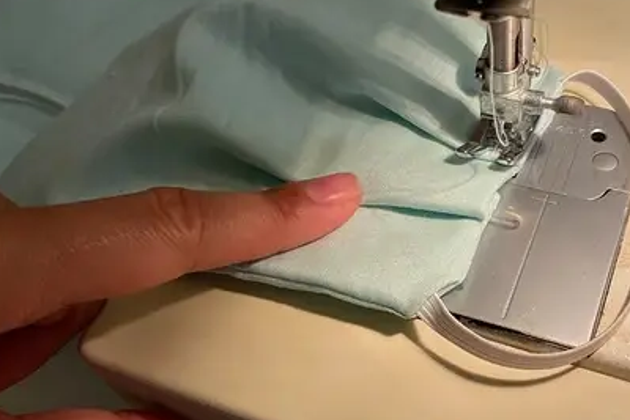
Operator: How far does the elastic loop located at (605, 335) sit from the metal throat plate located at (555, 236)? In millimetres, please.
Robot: 37 mm
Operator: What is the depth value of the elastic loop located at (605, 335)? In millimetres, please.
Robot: 368 mm
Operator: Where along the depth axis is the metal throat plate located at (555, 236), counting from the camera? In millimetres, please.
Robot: 391 mm
